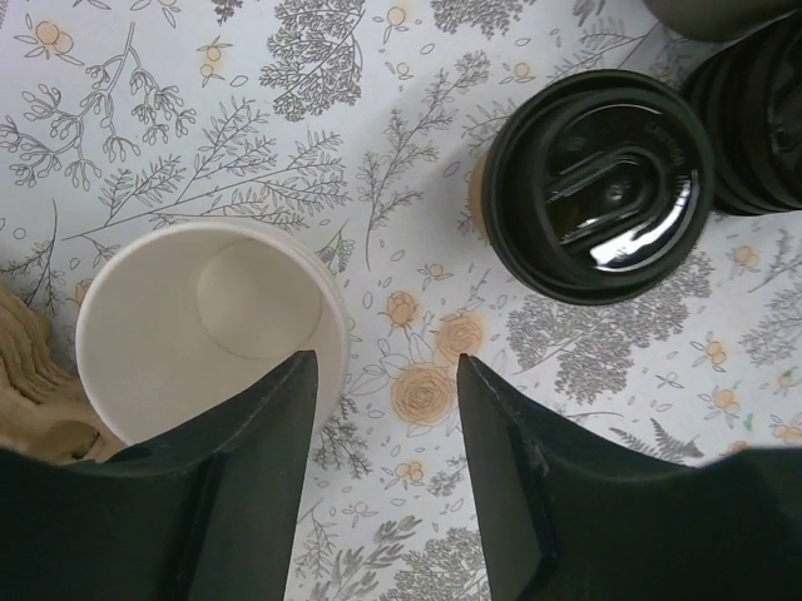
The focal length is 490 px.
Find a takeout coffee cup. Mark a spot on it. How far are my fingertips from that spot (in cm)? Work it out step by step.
Where the fingertips would meet: at (386, 364), depth ≈ 14.9 cm
Takeout coffee cup: at (592, 188), depth ≈ 17.6 cm
Forward = object depth − fingertip depth = 17.6 − 14.9 = 2.7 cm
Right of the fingertips ≈ 7.4 cm
Down from the fingertips ≈ -6.0 cm
Straight-line distance = √(forward² + right² + down²) = √(2.7² + 7.4² + (-6.0)²) = 9.9 cm
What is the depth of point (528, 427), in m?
0.09
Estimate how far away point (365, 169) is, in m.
0.27
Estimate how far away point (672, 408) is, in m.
0.32
